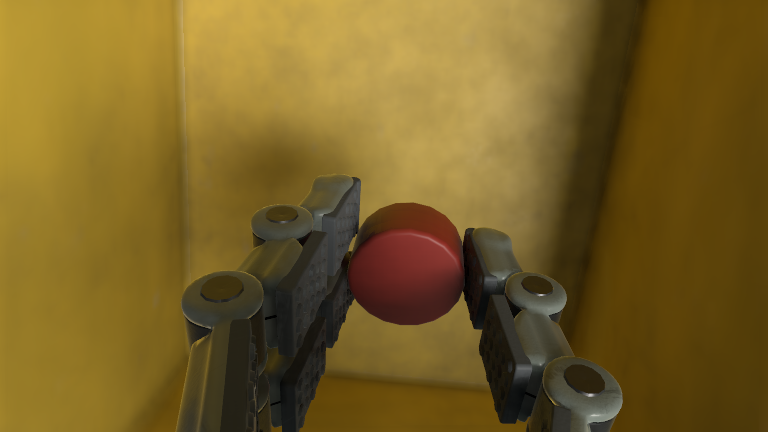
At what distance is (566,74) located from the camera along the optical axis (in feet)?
0.951

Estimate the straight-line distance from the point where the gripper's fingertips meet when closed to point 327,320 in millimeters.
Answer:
30

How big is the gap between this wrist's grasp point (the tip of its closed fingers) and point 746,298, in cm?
13.5

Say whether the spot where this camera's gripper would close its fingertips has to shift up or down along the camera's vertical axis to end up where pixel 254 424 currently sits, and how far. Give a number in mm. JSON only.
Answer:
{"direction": "down", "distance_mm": 20}

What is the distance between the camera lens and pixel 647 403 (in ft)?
0.785

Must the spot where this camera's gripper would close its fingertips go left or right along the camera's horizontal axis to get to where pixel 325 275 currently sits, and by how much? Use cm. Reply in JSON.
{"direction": "left", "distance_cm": 2.1}

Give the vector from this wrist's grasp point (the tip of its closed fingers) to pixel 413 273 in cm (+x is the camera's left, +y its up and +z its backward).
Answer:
(-0.1, -0.3, 0.8)

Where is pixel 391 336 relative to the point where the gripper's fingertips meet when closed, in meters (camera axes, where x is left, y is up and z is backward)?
(0.002, -0.072, -0.198)

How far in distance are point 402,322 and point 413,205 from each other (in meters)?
0.035

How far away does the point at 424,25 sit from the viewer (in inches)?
11.21

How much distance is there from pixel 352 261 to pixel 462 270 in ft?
0.101

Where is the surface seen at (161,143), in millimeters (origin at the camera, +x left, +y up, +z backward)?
(131, 43, -285)

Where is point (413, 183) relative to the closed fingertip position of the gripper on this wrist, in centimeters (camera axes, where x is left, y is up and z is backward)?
(-1.2, 3.4, -16.7)

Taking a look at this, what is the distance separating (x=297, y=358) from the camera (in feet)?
0.372

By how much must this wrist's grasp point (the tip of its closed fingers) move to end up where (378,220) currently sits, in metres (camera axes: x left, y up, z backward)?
(0.009, 0.012, 0.005)

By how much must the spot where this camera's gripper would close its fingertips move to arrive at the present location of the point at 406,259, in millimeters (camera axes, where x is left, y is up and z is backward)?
(1, 1, 10)

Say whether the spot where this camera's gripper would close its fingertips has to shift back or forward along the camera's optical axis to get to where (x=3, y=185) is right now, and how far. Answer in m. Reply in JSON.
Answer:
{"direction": "forward", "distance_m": 0.028}

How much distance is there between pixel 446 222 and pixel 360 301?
3.4cm

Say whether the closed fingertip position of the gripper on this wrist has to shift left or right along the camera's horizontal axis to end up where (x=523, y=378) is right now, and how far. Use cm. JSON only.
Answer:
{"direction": "right", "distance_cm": 2.1}

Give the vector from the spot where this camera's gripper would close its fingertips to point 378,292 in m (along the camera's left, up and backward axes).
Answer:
(0.009, -0.009, 0.004)
